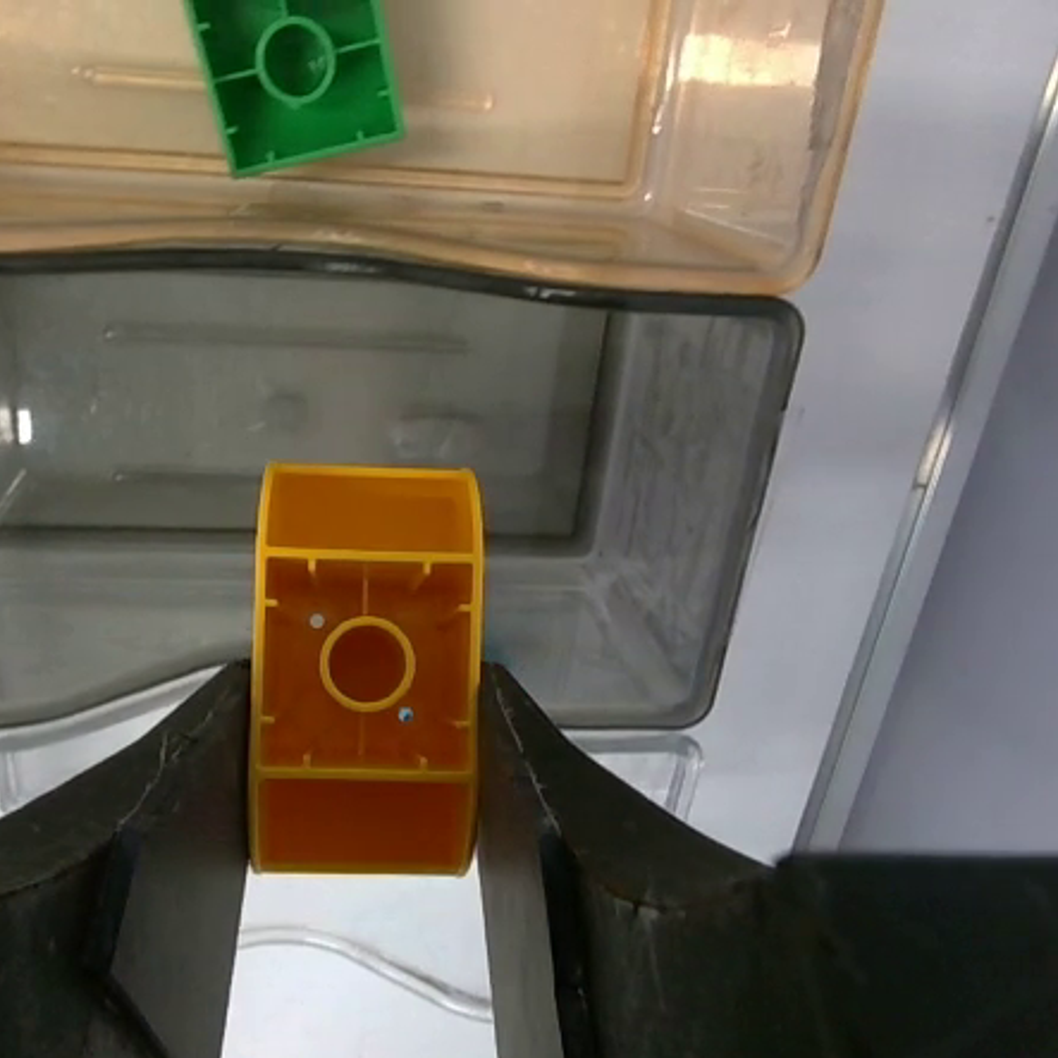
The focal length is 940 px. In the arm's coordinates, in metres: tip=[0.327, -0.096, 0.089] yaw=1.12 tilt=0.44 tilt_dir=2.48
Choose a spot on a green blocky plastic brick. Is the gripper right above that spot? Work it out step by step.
Green blocky plastic brick: at (297, 70)
Where the gripper would land: (365, 685)
Gap right in the image ≈ -0.006 m
Gap up in the image ≈ 0.089 m
Image right, in the arm's axes = (cos(yaw), sin(yaw)) = (cos(1.12), sin(1.12)) = (0.436, 0.900)
Image up, in the arm's axes = (-sin(yaw), cos(yaw)) = (-0.900, 0.436)
Move = gap right · image right + gap up · image up = -0.006 · (0.436, 0.900) + 0.089 · (-0.900, 0.436) = (-0.083, 0.033) m
Goal = tip + move = (0.327, -0.096) + (-0.083, 0.033) = (0.244, -0.063) m
Distance to move = √((-0.083)² + 0.033²) = 0.089 m
Lined up (within 0.02 m)? 0.089 ≥ 0.02, so no
